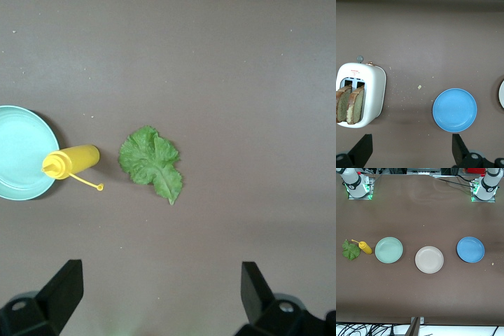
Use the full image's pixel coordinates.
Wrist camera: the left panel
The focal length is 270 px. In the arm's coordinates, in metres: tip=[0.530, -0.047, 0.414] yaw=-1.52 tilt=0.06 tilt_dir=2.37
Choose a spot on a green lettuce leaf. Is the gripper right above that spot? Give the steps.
Green lettuce leaf: at (151, 164)
Spot straight below the gripper: (184, 166)
Error right in the picture ≈ -0.068 m
Error up in the picture ≈ 0.006 m
Picture right, in the arm's axes = (cos(yaw), sin(yaw)) = (cos(-1.52), sin(-1.52)) = (0.051, -0.999)
Picture up, in the arm's axes = (-sin(yaw), cos(yaw)) = (0.999, 0.051)
Move = error right * picture right + error up * picture up = -0.068 * (0.051, -0.999) + 0.006 * (0.999, 0.051) = (0.003, 0.068) m
Goal = tip + move = (0.530, -0.047) + (0.003, 0.068) = (0.533, 0.021) m
Length of the move = sqrt(0.003^2 + 0.068^2) = 0.068 m
Lined up (within 0.02 m)? 0.068 >= 0.02, so no
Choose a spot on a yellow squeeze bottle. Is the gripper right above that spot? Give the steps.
Yellow squeeze bottle: at (73, 160)
Spot straight below the gripper: (184, 166)
Error right in the picture ≈ -0.186 m
Error up in the picture ≈ 0.028 m
Picture right, in the arm's axes = (cos(yaw), sin(yaw)) = (cos(-1.52), sin(-1.52)) = (0.051, -0.999)
Picture up, in the arm's axes = (-sin(yaw), cos(yaw)) = (0.999, 0.051)
Move = error right * picture right + error up * picture up = -0.186 * (0.051, -0.999) + 0.028 * (0.999, 0.051) = (0.018, 0.187) m
Goal = tip + move = (0.530, -0.047) + (0.018, 0.187) = (0.548, 0.140) m
Length of the move = sqrt(0.018^2 + 0.187^2) = 0.188 m
Lined up (within 0.02 m)? 0.188 >= 0.02, so no
